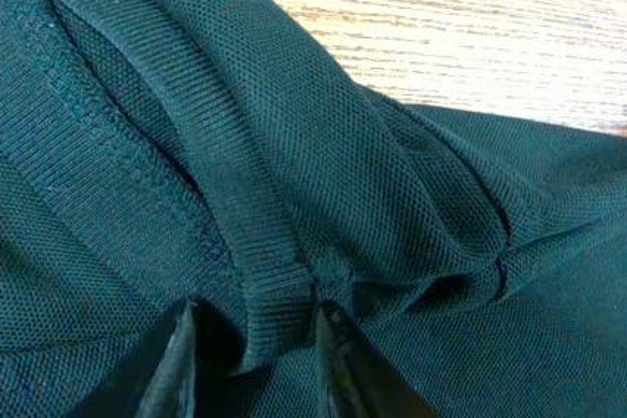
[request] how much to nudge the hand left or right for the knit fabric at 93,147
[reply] Left: 3.2 centimetres
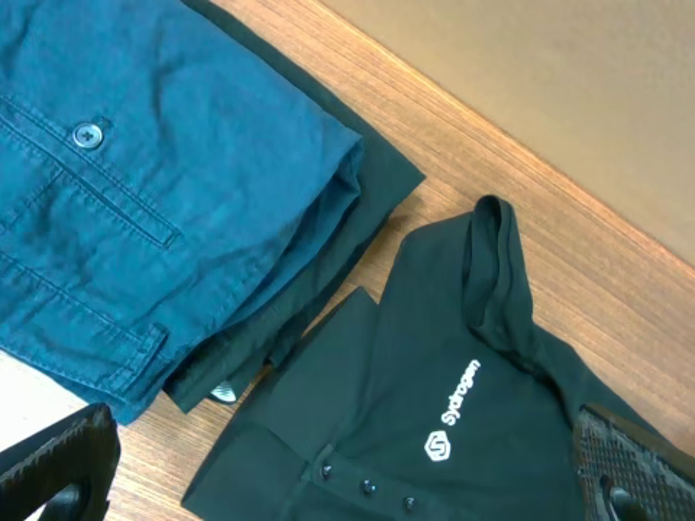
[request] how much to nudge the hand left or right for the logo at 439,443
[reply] Right: 7.6 centimetres
